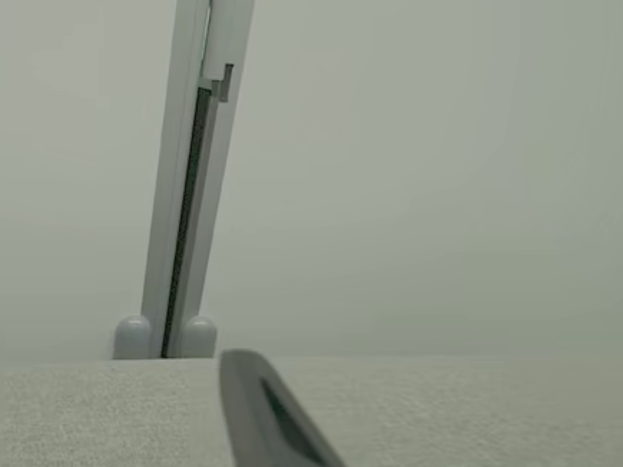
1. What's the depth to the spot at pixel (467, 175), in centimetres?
Depth: 85.2 cm.
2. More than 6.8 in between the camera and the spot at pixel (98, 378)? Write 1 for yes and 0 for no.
1
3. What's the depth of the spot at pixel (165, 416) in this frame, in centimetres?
Maybe 35.9 cm.
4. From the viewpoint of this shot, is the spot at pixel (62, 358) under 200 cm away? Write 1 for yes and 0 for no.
1
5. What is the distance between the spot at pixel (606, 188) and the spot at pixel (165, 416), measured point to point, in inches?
~28.2 in
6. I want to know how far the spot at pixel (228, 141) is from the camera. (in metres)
Around 0.723 m.
